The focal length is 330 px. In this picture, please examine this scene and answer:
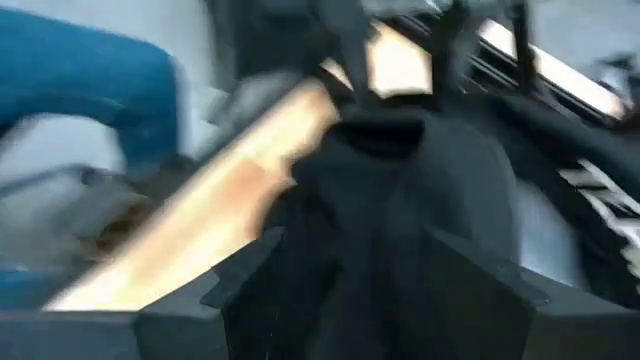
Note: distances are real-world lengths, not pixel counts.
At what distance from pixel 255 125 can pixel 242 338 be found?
11.07 inches

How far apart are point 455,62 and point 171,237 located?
24.0 cm

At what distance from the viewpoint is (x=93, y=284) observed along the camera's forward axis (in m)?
0.225

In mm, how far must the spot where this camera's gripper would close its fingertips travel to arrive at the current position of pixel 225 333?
60

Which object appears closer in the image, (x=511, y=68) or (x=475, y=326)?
(x=475, y=326)

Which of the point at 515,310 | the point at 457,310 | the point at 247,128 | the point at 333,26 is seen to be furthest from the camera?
the point at 247,128

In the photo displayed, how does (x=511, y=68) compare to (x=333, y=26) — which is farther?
(x=511, y=68)

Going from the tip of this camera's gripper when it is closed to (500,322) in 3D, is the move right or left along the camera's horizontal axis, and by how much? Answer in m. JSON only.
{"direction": "right", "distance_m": 0.027}

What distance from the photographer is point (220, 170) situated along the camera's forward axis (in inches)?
11.51

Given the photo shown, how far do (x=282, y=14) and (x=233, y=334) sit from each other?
166 millimetres

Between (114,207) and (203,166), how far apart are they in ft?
0.317

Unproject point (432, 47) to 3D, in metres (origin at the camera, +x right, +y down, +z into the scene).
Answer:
(0.078, -0.094, 0.224)

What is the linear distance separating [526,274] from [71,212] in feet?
0.757

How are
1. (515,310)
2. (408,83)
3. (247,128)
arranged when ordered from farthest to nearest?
(408,83), (247,128), (515,310)

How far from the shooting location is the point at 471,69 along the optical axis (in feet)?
1.482

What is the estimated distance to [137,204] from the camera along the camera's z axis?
0.215 meters

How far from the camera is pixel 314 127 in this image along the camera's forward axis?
343 mm

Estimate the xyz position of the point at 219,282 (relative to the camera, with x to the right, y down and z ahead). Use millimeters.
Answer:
(-21, 21, 67)

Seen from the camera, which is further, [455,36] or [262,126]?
[262,126]

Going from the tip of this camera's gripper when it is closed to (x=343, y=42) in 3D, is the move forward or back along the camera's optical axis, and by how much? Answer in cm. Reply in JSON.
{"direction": "forward", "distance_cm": 8.0}

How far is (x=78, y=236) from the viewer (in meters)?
0.190

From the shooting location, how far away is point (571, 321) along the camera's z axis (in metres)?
0.050

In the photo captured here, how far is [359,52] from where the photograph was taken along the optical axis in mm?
194

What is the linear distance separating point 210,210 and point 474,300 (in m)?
0.234

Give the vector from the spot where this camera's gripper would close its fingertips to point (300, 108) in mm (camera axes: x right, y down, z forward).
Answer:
(-33, -99, 244)

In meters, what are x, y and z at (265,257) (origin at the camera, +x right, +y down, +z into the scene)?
(-0.014, 0.019, 0.080)

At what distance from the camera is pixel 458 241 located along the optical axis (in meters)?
0.090
